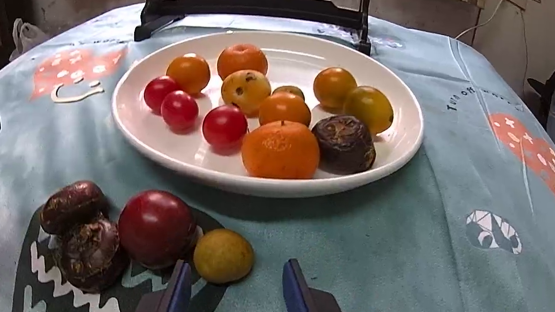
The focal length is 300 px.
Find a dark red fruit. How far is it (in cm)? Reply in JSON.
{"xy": [156, 232], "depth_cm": 13.0}
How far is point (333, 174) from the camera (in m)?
0.180
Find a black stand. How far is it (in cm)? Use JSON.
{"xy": [256, 0], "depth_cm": 39.0}
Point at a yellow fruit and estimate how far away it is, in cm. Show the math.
Pixel: (223, 256)
Opposite edges: (196, 244), (250, 271)
Size in the image = √((250 - 196)² + (271 - 244)²) = 60 px
Actual size ≈ 2.9 cm
Distance = focal length × actual size / size in the image = 300 × 2.9 / 60 = 14.5 cm
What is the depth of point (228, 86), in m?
0.219
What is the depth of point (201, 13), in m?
0.420
